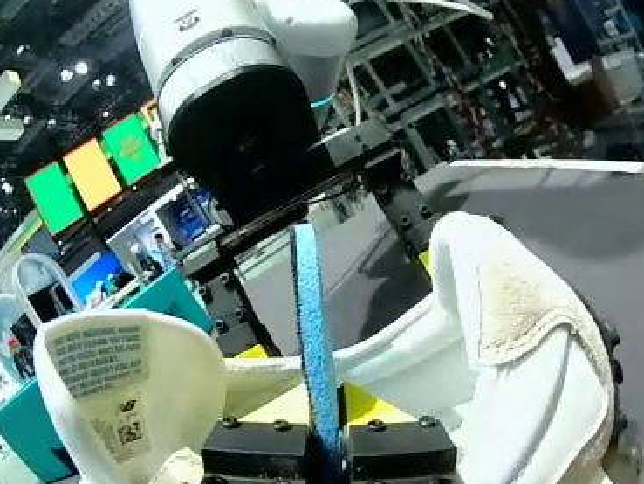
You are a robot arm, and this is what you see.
Prompt: Determine whether the point at x=627, y=371 or the point at x=355, y=343 is closer to the camera.
Response: The point at x=627, y=371.

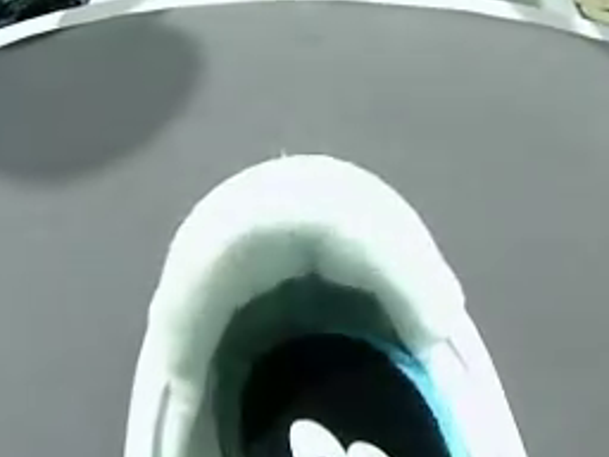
Prompt: Determine whether the point at x=498, y=134 or the point at x=526, y=251 is closer to the camera.
Response: The point at x=526, y=251.

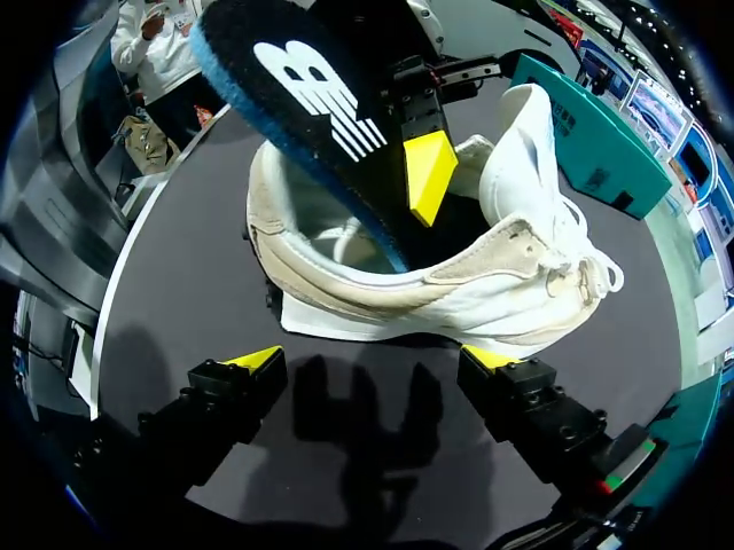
Prompt: Determine whether the shoe at pixel x=460, y=288 or the point at x=351, y=335 is closer to the camera.
Response: The shoe at pixel x=460, y=288.

